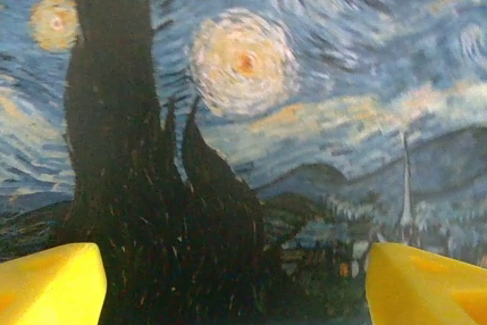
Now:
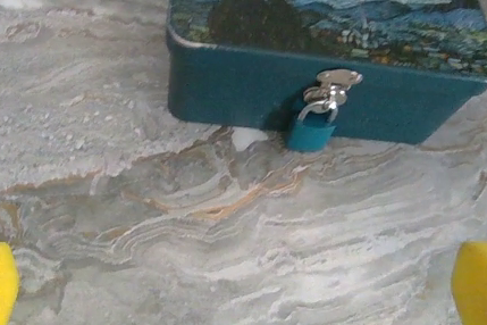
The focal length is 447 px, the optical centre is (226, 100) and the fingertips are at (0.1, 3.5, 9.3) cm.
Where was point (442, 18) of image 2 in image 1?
out of view
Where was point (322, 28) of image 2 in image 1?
[310, 247]
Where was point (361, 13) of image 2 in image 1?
[404, 180]
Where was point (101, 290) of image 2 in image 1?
out of view
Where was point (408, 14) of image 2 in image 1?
out of view
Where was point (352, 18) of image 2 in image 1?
[381, 202]
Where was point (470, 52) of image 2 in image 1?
out of view
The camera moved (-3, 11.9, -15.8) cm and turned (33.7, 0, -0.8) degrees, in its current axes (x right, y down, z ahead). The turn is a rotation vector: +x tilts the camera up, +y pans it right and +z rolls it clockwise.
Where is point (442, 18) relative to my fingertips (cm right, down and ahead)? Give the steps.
Match in image 1: out of view, so can't triangulate
Depth ≈ 24.0 cm
Right of the camera = (x - centre x) · depth / focal length = (442 - 226) · 24.0 / 447 = 11.6 cm
Down from the camera = (y - centre y) · depth / focal length = (18 - 100) · 24.0 / 447 = -4.4 cm
From the fingertips = (right, down, depth) - fingertips = (11.6, -4.4, 24.0) - (0.1, 3.5, 9.3) = (11.5, -7.9, 14.7) cm
Would closing now pinch that exact spot? no
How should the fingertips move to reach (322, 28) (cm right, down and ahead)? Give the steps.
Match in image 1: (310, 247)
Lens distortion: small
Without the rotation = (310, 247) rotated by (-33.7, 0, 0.8) degrees = (350, 672)
Disparity in y = 672 - 28 = 644 px
Pixels from centre = 672 - 100 = 572 px
Depth = (focal length · move down - pixels from centre · move ahead) / disparity = (447 · 11.9 - 572 · (-15.8)) / 644 = (5319.3 - (-9037.6)) / 644 = 14356.9 / 644 = 22.3 cm
Right of the camera = (x - centre x) · depth / focal length = (322 - 226) · 22.3 / 447 = 4.8 cm
Down from the camera = (y - centre y) · depth / focal length = (28 - 100) · 22.3 / 447 = -3.6 cm
From the fingertips = (right, down, depth) - fingertips = (4.8, -3.6, 22.3) - (0.1, 3.5, 9.3) = (4.7, -7.1, 13.0) cm
Would closing now pinch that exact spot? no
